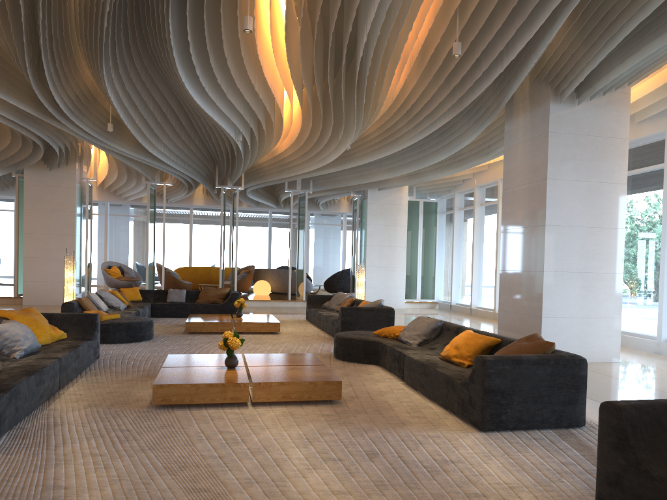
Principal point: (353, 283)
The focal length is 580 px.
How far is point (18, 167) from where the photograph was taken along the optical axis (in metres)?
14.9

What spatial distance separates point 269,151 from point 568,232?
26.6 ft

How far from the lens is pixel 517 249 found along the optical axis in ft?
27.9

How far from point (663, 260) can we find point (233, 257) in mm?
11738

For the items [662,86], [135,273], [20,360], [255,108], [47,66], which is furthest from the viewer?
[135,273]

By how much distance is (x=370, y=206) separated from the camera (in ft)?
56.1

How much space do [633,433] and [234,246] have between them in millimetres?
15147

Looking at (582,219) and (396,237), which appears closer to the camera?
(582,219)

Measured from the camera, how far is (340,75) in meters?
10.7

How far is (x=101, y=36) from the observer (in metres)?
7.38

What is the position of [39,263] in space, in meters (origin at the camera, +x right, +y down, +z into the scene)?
(-8.21, -0.51, 15.11)

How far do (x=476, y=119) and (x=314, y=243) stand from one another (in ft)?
50.7

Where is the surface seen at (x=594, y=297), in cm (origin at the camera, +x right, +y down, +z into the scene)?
(334, 19, 801)

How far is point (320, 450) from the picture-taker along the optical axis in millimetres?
3859

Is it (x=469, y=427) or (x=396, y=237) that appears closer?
(x=469, y=427)

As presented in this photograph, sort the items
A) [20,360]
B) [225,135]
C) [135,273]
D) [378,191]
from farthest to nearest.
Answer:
[135,273] → [378,191] → [225,135] → [20,360]

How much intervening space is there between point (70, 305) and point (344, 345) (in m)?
4.44

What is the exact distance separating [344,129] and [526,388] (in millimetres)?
8055

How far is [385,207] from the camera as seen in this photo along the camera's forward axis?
1722 centimetres

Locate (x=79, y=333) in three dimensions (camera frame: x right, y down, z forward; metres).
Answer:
(-3.23, 0.59, 6.81)

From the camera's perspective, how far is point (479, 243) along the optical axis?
1565 cm

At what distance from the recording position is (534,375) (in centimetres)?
443

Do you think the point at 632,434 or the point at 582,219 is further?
the point at 582,219
